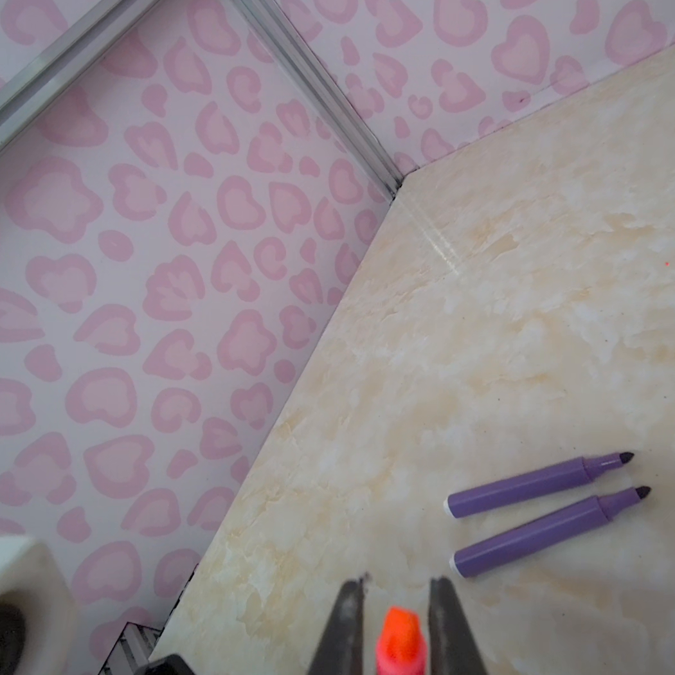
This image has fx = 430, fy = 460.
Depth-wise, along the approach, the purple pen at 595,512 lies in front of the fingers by 111 millimeters.
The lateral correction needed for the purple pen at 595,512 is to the right.
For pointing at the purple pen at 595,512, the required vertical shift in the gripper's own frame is down.
